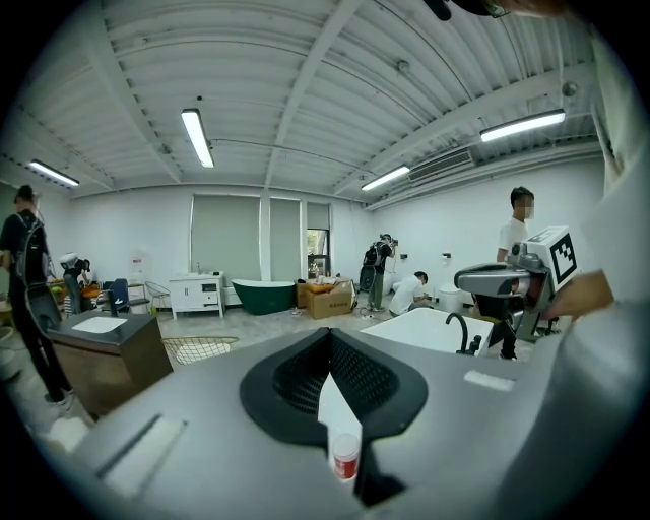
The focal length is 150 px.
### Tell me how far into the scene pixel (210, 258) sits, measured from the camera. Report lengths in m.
around 2.750 m

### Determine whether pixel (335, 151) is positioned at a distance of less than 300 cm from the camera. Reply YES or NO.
YES

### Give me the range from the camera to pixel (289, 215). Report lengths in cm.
around 357.3 cm

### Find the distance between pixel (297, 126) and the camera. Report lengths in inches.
around 64.0 in

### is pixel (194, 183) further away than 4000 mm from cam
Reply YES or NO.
NO

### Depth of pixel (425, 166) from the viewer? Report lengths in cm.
around 229.8 cm

